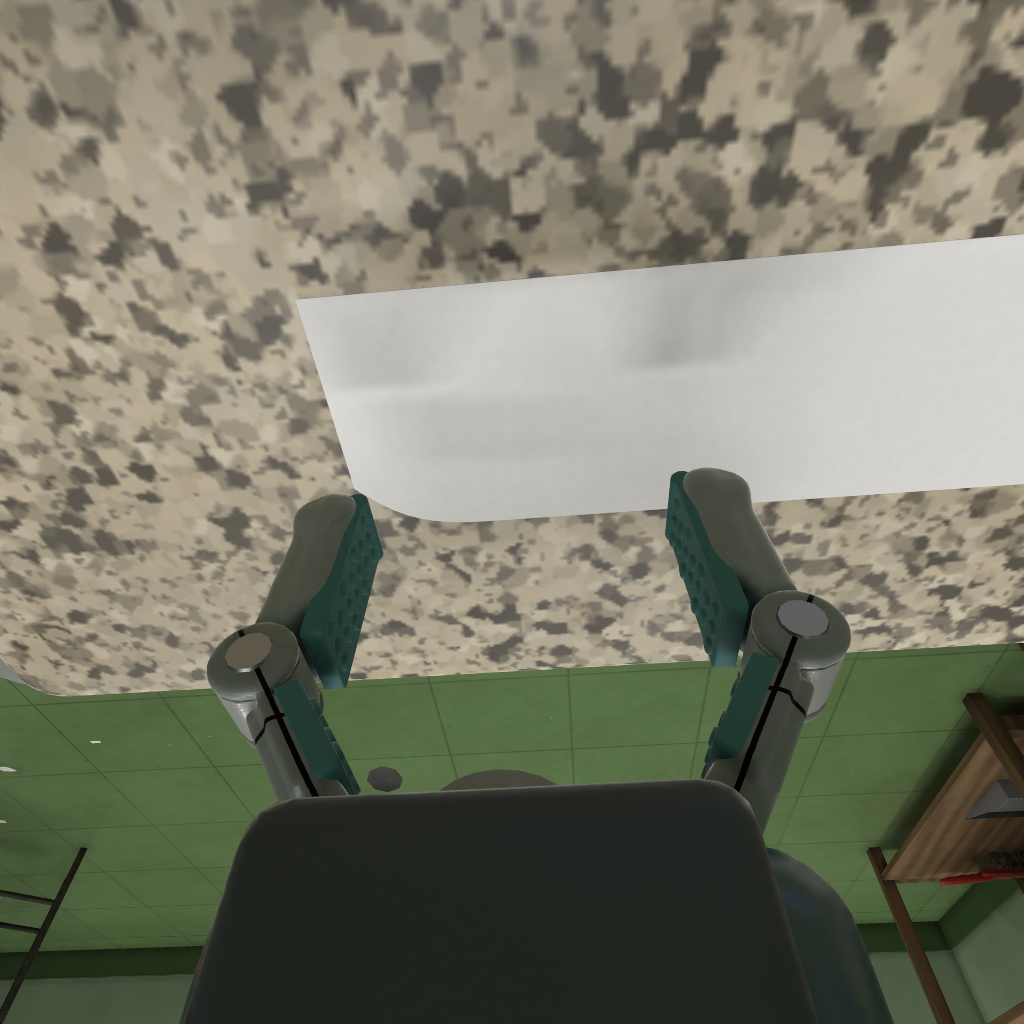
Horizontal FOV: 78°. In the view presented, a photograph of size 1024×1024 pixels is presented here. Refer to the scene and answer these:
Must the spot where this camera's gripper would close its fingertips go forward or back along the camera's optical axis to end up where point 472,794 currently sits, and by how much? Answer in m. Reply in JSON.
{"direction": "back", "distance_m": 0.081}

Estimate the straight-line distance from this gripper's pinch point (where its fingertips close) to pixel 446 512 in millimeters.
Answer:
55

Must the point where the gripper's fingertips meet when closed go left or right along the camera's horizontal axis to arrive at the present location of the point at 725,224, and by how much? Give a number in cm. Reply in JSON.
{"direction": "right", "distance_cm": 4.0}

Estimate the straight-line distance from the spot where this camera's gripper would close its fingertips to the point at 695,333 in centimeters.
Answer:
6.1

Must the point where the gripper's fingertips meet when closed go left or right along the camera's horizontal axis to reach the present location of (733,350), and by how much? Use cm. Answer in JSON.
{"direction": "right", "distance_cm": 4.8}

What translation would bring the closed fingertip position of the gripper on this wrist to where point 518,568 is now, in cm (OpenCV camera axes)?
(0.0, 1.3, 6.6)

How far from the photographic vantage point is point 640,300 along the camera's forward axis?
0.135 metres

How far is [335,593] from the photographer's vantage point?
101mm

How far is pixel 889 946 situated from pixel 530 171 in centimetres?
326.8

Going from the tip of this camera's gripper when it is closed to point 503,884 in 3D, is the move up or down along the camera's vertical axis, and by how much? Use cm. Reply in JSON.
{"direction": "down", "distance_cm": 1.7}

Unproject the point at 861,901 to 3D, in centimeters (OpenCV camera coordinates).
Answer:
(130.9, 145.8, 237.8)

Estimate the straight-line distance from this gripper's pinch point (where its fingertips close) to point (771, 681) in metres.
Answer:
0.053

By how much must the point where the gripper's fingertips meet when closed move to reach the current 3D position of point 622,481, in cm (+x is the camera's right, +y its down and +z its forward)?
(2.7, -1.1, 4.5)

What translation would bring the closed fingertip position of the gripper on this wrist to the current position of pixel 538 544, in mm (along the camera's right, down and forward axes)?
(6, 6, 60)

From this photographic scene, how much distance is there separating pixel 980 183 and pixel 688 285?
0.056m

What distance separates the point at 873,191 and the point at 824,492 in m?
0.074

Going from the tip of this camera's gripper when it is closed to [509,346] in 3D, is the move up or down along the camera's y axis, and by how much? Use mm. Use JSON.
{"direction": "up", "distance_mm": 40}

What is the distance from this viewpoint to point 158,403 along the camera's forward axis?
151mm

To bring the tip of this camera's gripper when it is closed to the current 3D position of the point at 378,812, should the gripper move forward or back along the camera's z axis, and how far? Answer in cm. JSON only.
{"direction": "back", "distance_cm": 8.2}

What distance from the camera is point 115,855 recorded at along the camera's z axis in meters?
2.097
